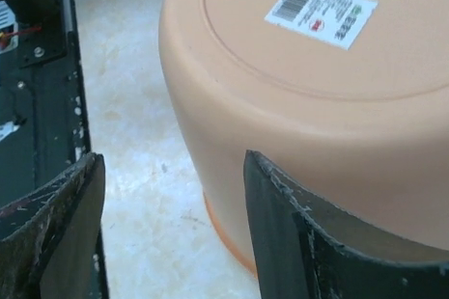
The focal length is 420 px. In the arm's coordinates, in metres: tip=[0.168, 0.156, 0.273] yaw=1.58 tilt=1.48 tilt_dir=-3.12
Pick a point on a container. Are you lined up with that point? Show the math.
Container: at (376, 34)
Spot straight below the gripper: (235, 298)
Gap right in the image ≈ 0.087 m
Gap up in the image ≈ 0.060 m
Image right, in the arm's axes = (cos(yaw), sin(yaw)) = (cos(1.58), sin(1.58)) = (-0.009, 1.000)
Image up, in the arm's axes = (-sin(yaw), cos(yaw)) = (-1.000, -0.009)
Move = gap right × image right + gap up × image up = 0.087 × (-0.009, 1.000) + 0.060 × (-1.000, -0.009) = (-0.061, 0.086) m
Goal = tip + move = (0.168, 0.156) + (-0.061, 0.086) = (0.107, 0.242) m
Distance to move = √((-0.061)² + 0.086²) = 0.105 m
Lined up (within 0.02 m)? 0.105 ≥ 0.02, so no
